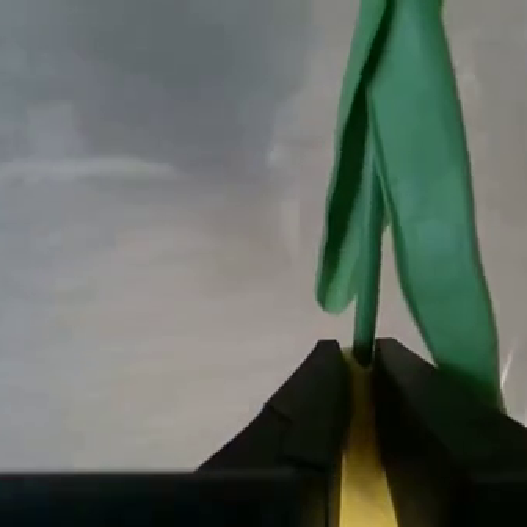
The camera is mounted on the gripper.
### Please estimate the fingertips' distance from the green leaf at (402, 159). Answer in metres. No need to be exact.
0.04 m, roughly.

